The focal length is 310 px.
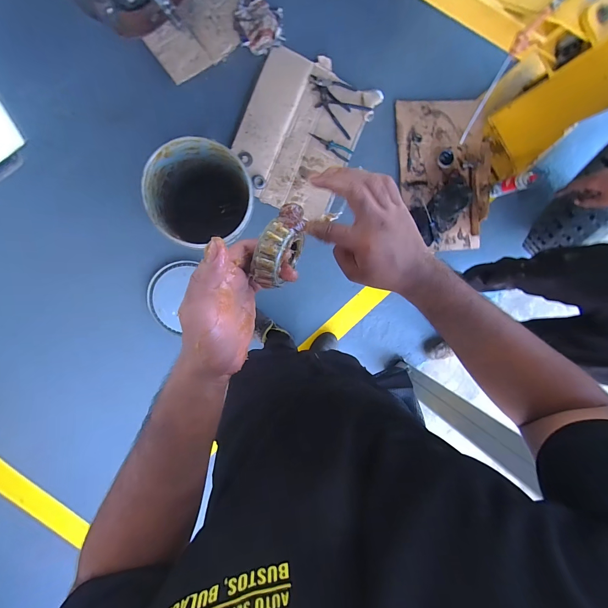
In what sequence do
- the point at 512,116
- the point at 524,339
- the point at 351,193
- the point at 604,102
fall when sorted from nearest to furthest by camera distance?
the point at 351,193, the point at 524,339, the point at 604,102, the point at 512,116

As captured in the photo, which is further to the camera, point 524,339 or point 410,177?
point 410,177

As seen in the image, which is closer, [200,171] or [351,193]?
[351,193]

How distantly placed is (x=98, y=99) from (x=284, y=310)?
43.66 inches

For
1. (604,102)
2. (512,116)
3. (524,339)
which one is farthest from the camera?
(512,116)

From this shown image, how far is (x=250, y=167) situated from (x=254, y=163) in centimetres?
2.5

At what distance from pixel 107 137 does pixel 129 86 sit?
22.3cm

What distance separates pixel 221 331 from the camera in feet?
0.812

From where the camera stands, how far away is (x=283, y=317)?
1.398 m

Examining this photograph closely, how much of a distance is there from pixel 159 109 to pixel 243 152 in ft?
1.352

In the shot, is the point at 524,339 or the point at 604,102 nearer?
the point at 524,339

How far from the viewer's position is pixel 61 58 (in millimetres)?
1130

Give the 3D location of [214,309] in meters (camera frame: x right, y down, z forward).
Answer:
(-0.069, 0.004, 0.239)

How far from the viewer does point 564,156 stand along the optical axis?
147.2 cm

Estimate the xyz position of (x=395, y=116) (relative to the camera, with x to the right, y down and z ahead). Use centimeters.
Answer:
(40.5, -82.5, 136.4)

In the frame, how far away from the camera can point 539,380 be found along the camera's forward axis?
1.032 feet

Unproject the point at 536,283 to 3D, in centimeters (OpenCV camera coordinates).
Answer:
(66.5, -5.8, 87.2)

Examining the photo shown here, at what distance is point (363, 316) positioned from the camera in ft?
4.665

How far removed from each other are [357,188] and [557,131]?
153.4 centimetres

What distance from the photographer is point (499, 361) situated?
0.334 m

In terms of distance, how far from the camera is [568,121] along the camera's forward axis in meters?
1.222

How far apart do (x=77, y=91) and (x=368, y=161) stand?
116.4 cm

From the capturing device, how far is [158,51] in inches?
47.61
